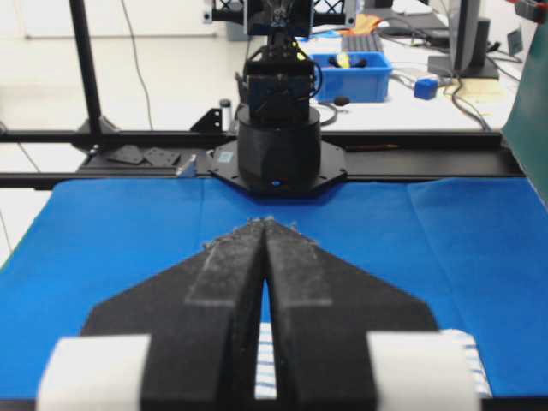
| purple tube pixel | not found |
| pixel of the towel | <473, 360> |
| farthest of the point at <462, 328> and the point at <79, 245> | the point at <79, 245> |
